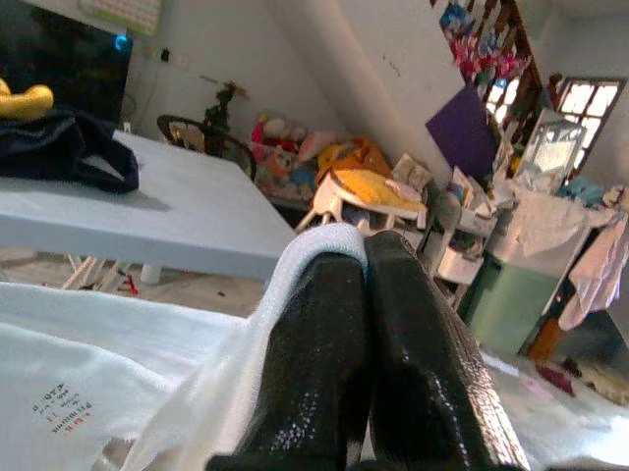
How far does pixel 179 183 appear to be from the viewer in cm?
84.6

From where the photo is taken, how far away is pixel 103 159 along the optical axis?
0.67 metres

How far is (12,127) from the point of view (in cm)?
59.4

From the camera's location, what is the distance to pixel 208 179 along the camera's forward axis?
3.185 feet

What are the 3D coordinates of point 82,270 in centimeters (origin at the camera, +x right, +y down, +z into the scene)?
(-56.3, 9.0, 95.4)

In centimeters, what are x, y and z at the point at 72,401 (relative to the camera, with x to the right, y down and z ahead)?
(-11.7, 8.1, 18.9)

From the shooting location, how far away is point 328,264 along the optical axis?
7.4cm

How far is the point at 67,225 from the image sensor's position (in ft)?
1.70

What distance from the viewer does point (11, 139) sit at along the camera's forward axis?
584mm

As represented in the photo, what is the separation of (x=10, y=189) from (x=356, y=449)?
2.147 feet

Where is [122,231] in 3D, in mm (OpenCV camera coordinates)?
(-266, -3, 546)

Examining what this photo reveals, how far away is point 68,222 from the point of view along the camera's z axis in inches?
20.43

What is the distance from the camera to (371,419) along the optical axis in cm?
6.9
